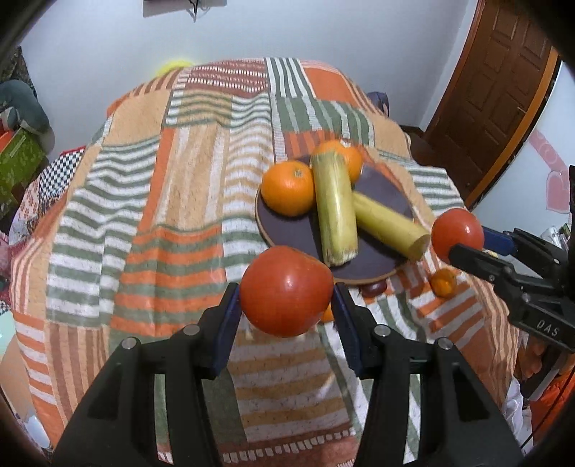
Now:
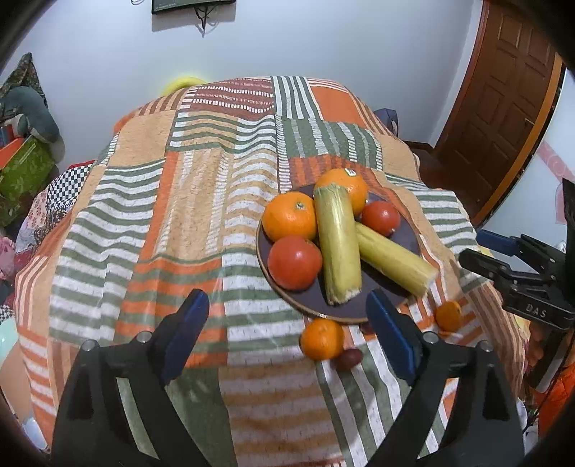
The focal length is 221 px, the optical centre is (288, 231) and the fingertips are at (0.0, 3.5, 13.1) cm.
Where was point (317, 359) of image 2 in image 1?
[319, 322]
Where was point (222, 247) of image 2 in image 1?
[222, 214]
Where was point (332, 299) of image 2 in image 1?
[329, 260]
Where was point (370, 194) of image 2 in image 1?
[364, 167]
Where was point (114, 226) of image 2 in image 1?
[111, 201]
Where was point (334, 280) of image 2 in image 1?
[331, 241]
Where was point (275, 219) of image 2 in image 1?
[274, 186]
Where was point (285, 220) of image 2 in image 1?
[284, 186]
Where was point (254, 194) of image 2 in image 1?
[251, 165]
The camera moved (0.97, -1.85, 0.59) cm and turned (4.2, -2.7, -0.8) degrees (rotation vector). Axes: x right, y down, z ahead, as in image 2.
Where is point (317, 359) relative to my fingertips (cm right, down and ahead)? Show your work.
In image 1: (319, 322)
Lens distortion: too large to triangulate
Depth by eye ≈ 15.8 cm
Right of the camera ≈ 2.4 cm
Down from the camera ≈ 10.5 cm
From the fingertips = (right, down, depth) − fingertips = (2.4, 10.5, 15.8) − (0.0, 3.5, 13.1) = (2.4, 7.0, 2.7) cm
Between the fingers? no
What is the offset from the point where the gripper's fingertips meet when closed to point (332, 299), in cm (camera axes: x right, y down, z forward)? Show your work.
In image 1: (329, 260)
Lens distortion: too large to triangulate
Depth by eye ≈ 18.7 cm
Right of the camera ≈ 3.9 cm
Down from the camera ≈ 6.0 cm
From the fingertips = (right, down, depth) − fingertips = (3.9, 6.0, 18.7) − (0.0, 3.5, 13.1) = (3.9, 2.5, 5.6) cm
Between the fingers? no
